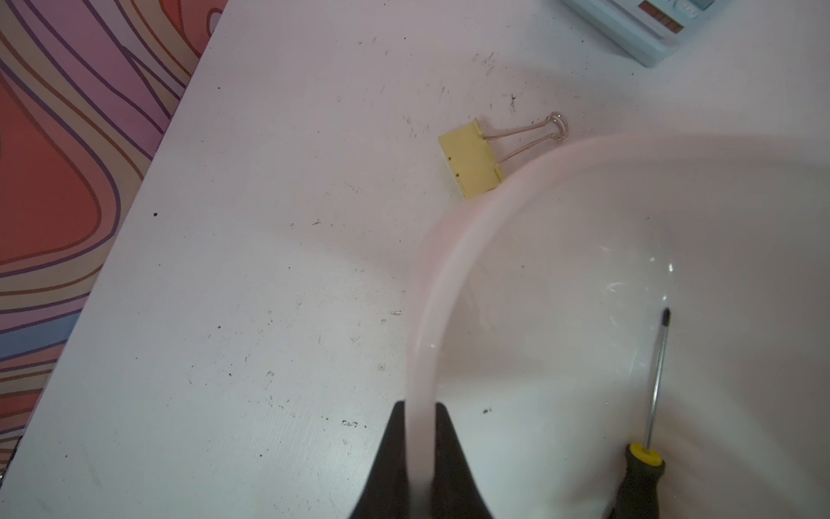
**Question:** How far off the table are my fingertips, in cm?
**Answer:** I'd estimate 12.1 cm.

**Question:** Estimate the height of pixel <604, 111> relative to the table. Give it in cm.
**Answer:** Its height is 0.0 cm.

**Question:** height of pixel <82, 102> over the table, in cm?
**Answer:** Its height is 2.7 cm.

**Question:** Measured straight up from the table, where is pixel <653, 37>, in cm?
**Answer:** It's 3.2 cm up.

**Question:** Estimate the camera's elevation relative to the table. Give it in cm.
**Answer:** It's 22.2 cm up.

